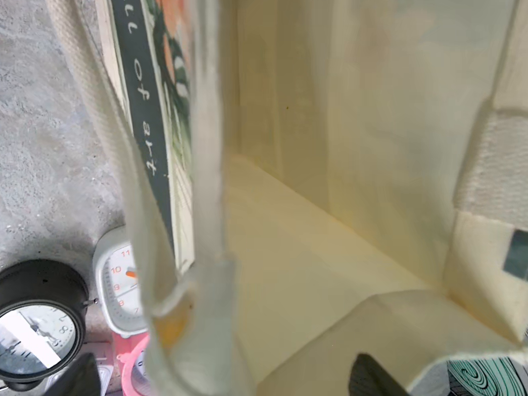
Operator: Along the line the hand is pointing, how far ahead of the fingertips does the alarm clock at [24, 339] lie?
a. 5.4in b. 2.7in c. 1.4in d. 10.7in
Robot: a
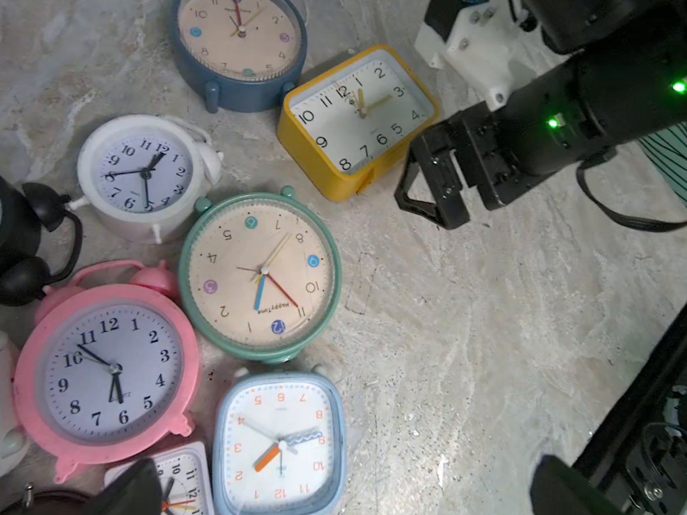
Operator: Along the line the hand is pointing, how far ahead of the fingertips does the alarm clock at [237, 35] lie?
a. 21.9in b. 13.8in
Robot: b
